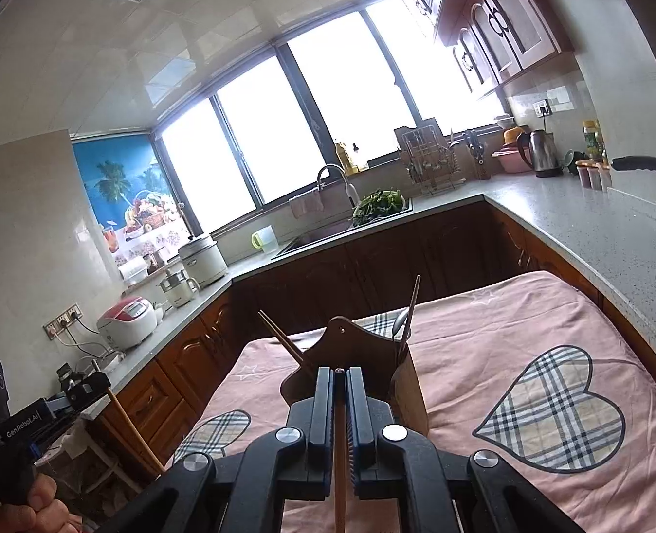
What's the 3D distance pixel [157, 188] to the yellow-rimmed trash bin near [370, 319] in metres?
Yellow-rimmed trash bin not visible
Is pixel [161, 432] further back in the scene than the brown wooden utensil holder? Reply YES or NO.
YES
